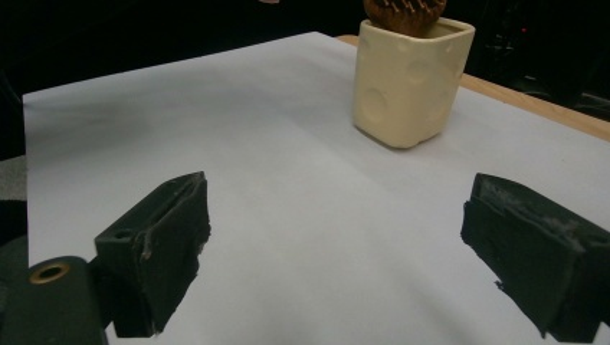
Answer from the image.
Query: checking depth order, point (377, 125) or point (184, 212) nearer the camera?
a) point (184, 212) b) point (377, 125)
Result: a)
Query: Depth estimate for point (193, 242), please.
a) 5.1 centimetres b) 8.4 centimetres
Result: b)
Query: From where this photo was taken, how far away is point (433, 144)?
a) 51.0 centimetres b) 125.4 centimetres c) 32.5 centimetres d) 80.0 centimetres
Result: c)
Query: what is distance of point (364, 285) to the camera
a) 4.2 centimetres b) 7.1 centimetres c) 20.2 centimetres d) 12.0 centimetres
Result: c)
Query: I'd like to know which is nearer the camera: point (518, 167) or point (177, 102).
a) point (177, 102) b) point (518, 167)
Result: b)
